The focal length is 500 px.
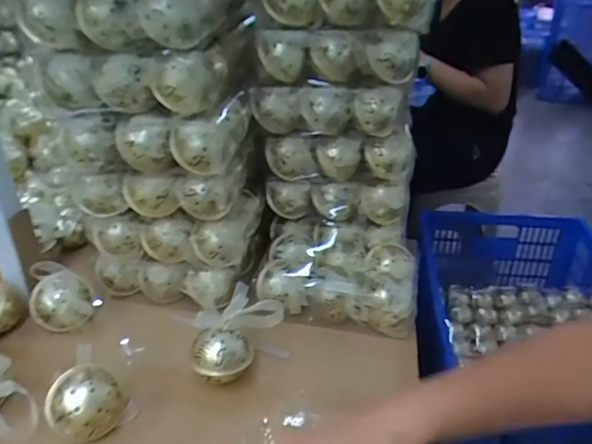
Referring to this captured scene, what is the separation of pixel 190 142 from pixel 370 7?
0.687ft

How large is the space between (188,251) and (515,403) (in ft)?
1.102

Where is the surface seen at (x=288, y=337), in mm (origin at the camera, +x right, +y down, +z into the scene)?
(-8, 128, 552)

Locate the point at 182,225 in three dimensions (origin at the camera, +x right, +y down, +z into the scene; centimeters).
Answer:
(-11.7, 0.3, 51.7)

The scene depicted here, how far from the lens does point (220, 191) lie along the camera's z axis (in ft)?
1.603

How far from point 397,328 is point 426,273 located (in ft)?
3.392

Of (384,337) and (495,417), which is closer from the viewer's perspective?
(495,417)

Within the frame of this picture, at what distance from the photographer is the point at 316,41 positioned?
1.530 ft

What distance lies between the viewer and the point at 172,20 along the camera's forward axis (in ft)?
1.350

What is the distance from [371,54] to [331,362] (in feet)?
1.073

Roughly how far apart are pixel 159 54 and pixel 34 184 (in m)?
0.441

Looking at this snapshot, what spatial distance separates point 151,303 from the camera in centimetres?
57.4

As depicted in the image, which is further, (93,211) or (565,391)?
(93,211)

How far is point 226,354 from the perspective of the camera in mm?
455

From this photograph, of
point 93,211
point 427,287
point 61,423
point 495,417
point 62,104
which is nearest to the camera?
point 495,417

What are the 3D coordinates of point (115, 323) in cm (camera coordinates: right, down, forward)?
(-20.2, 11.3, 55.8)

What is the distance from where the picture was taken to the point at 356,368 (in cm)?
55.2

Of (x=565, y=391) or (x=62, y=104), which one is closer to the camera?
(x=565, y=391)

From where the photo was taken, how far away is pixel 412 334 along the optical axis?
1.707 ft

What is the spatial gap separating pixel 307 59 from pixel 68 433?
1.308 ft

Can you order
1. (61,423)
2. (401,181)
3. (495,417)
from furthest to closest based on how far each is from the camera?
(401,181) → (61,423) → (495,417)

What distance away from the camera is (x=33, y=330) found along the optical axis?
0.545 m

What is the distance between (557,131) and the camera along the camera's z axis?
97.93 inches
